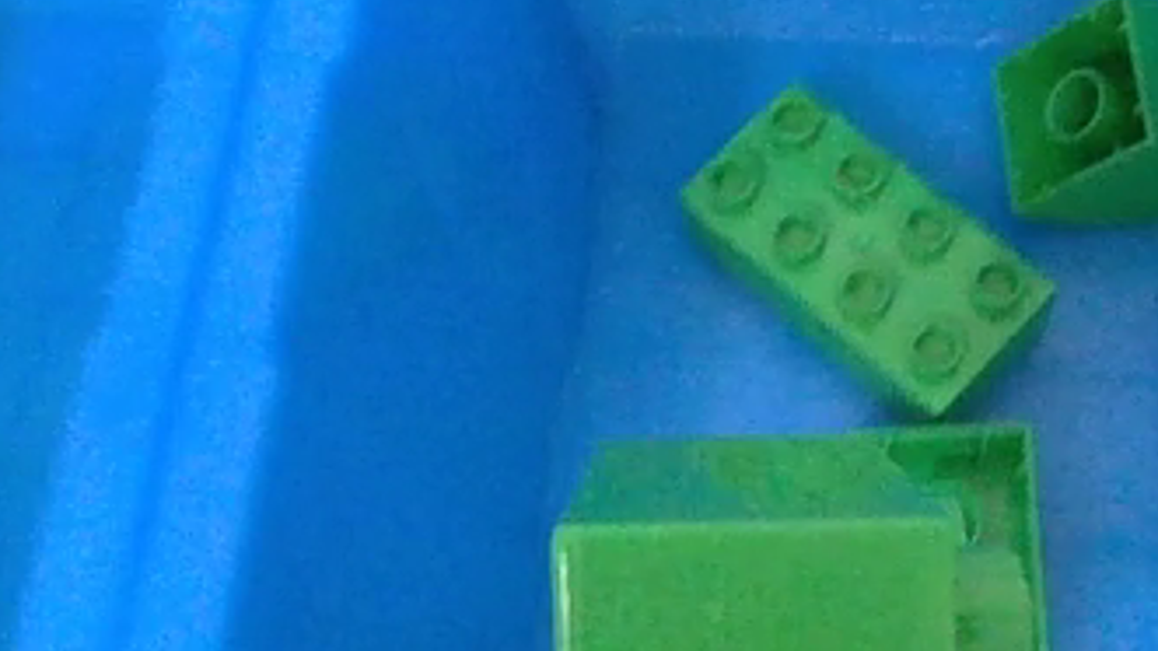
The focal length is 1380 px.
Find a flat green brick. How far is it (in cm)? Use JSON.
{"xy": [865, 246], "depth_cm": 24.5}
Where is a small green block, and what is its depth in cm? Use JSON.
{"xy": [1110, 99], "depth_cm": 24.4}
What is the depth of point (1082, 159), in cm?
25.4
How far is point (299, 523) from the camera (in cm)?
16.0
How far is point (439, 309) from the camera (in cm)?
19.9
